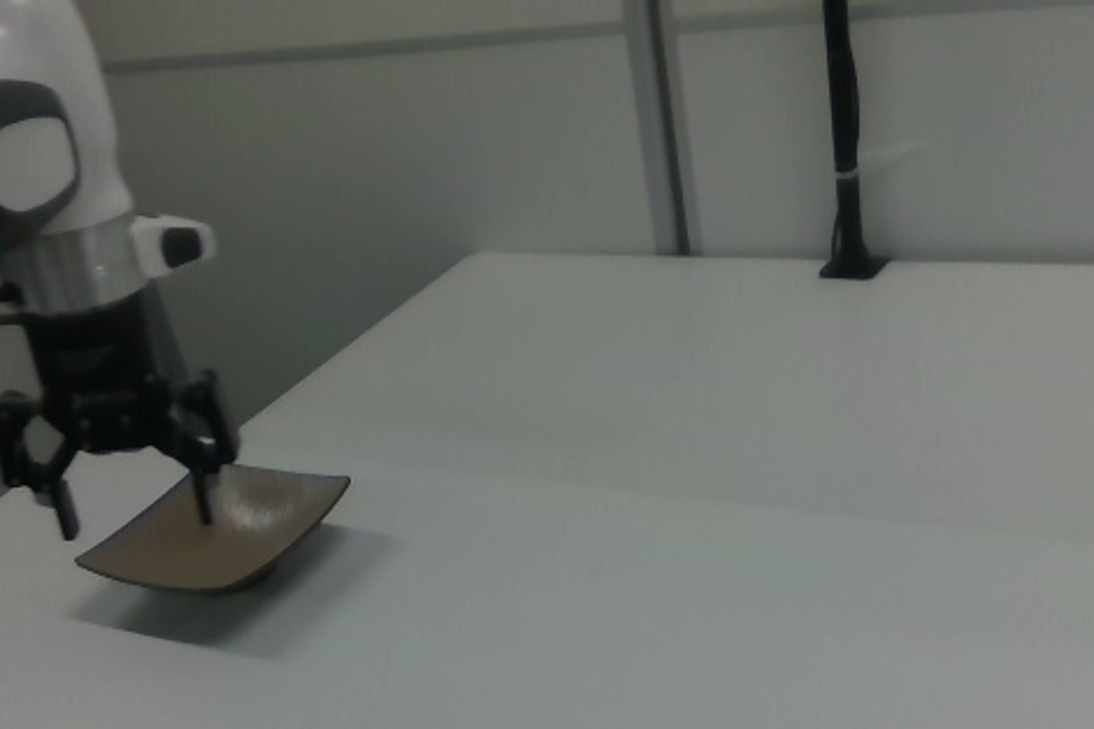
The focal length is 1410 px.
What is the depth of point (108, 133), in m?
0.834
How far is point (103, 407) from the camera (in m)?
0.916
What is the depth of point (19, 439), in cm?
92.2
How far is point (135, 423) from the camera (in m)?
0.914
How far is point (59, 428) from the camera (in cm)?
92.0
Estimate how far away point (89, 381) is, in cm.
87.9
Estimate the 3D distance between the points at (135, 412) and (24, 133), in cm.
21.5
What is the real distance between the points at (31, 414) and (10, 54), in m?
0.242
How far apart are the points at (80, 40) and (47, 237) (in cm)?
11.3
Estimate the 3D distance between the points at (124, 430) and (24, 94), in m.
0.227
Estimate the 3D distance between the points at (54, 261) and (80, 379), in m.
0.078
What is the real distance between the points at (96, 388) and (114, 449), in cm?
6.0
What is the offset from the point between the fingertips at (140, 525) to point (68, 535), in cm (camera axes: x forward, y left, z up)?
-1.4, 4.5, -0.7
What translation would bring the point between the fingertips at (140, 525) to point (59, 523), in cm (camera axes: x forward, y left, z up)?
-1.9, 5.0, 0.1
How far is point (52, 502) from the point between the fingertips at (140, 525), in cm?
5.9
